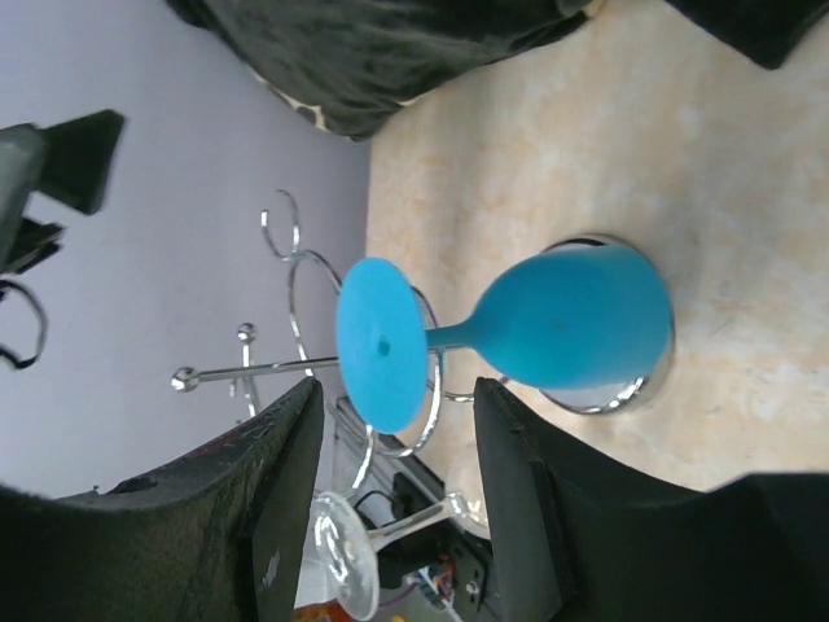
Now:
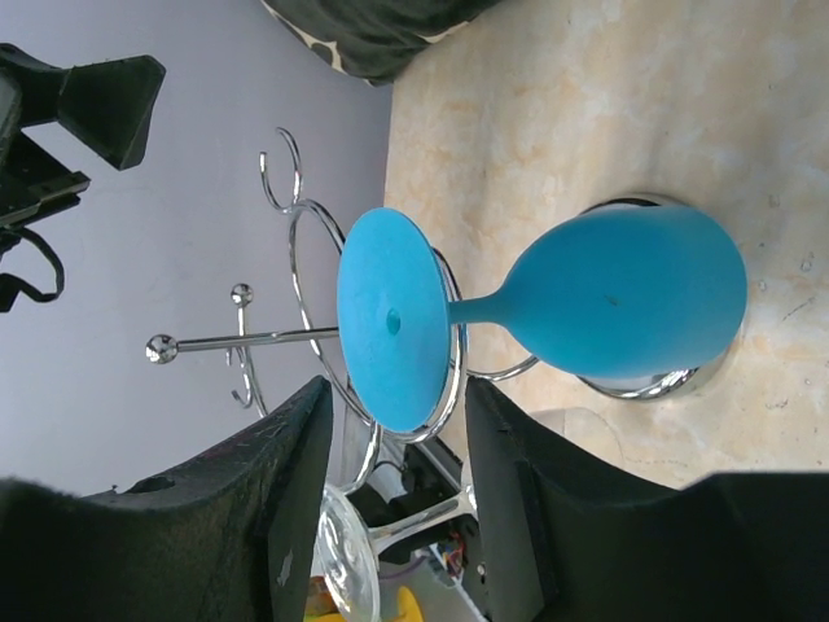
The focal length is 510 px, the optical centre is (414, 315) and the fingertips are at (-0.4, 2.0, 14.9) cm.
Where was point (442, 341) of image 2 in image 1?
[422, 357]
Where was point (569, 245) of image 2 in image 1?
[526, 279]
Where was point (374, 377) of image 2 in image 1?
[369, 392]
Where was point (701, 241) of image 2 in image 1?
[630, 274]
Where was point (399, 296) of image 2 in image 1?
[389, 325]
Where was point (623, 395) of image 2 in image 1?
[588, 411]
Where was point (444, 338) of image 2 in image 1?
[424, 355]
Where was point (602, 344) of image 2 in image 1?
[554, 359]
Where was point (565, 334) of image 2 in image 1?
[524, 353]
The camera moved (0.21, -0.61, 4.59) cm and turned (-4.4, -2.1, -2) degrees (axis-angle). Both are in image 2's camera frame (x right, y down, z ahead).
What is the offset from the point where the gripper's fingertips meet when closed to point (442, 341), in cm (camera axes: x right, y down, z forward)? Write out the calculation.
Same point in image 1: (422, 357)
Lens distortion: small
Without the rotation = (422, 357) rotated by (4.4, 2.1, 2) degrees = (440, 318)
Disparity in y = 318 - 341 = -23 px
Pixels from centre = 318 - 315 = 3 px
Depth = (focal length × move down - pixels from centre × move ahead) / disparity = (510 × (-0.61) - 3 × 4.59) / (-23) = (-311.1 - 13.77) / (-23) = -324.87 / (-23) = 14.1 cm
Right of the camera = (x - centre x) × depth / focal length = (442 - 414) × 14.1 / 510 = 0.8 cm
Down from the camera = (y - centre y) × depth / focal length = (341 - 315) × 14.1 / 510 = 0.7 cm
From the fingertips = (right, down, depth) - fingertips = (0.8, 0.7, 14.1) - (-0.4, 2.0, 14.9) = (1.2, -1.3, -0.8) cm
Would closing now pinch that exact spot? maybe
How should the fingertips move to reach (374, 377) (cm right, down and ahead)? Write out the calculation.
Same point in image 1: (369, 392)
Lens distortion: small
Without the rotation = (369, 392) rotated by (4.4, 2.1, 2) degrees = (386, 351)
Disparity in y = 351 - 377 = -26 px
Pixels from centre = 351 - 315 = 36 px
Depth = (focal length × move down - pixels from centre × move ahead) / disparity = (510 × (-0.61) - 36 × 4.59) / (-26) = (-311.1 - 165.24) / (-26) = -476.34 / (-26) = 18.3 cm
Right of the camera = (x - centre x) × depth / focal length = (374 - 414) × 18.3 / 510 = -1.4 cm
Down from the camera = (y - centre y) × depth / focal length = (377 - 315) × 18.3 / 510 = 2.2 cm
From the fingertips = (right, down, depth) - fingertips = (-1.4, 2.2, 18.3) - (-0.4, 2.0, 14.9) = (-1.0, 0.2, 3.4) cm
Would closing now pinch that exact spot? no
